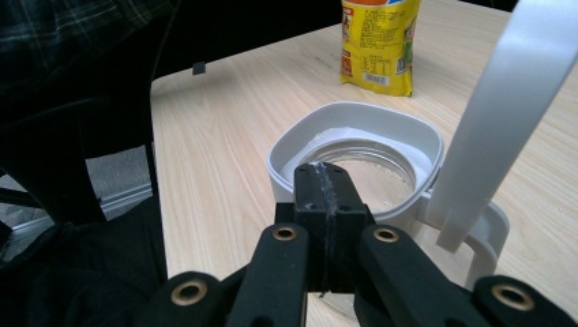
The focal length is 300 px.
Which is at less depth: the spot at 138,141 or the spot at 396,244? Reply in plain English.
It's the spot at 396,244.
Distance from the spot at 457,83 to the spot at 23,198 (cm)? Reply in plain English.
160.6 cm or so.
Which is more close to camera, the spot at 323,170 or the spot at 132,177? Reply in plain English.
The spot at 323,170 is the nearer one.
Which of the spot at 299,71 and the spot at 23,198 is at the front, depth-wise? Reply in plain English.
I'd say the spot at 299,71.
How far away from the viewer does the spot at 457,83 sit (cm)? Reply in plain English.
Somewhere near 35.9 cm.
In three-dimensional space, how far apart are the spot at 299,71 and the spot at 138,141 (cm)? Reply in plain English.
Straight line: 103.9 cm.
